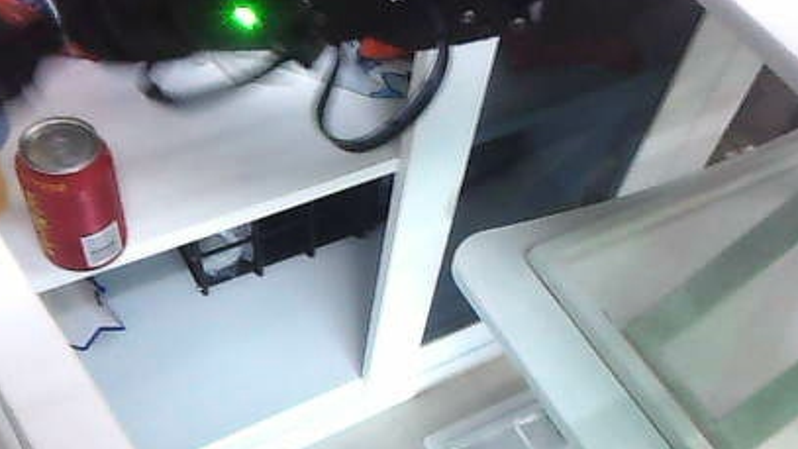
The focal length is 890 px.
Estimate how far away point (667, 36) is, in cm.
86.1
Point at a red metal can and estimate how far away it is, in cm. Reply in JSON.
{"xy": [65, 167], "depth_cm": 62.7}
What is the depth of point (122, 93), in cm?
82.0
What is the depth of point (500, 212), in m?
0.973
